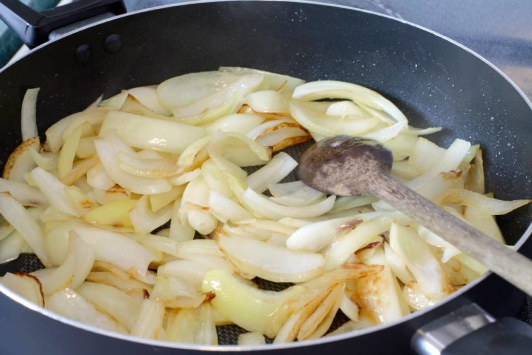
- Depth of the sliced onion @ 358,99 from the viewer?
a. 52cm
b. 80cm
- a.
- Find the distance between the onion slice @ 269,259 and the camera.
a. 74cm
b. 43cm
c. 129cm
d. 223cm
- b.
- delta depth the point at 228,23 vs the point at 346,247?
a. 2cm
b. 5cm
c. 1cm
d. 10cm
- d.
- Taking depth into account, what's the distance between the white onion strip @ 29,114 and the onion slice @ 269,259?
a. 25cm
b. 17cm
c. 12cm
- b.
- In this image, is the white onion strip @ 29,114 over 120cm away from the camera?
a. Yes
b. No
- b.
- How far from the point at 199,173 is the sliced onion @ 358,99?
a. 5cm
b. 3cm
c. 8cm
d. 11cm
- d.
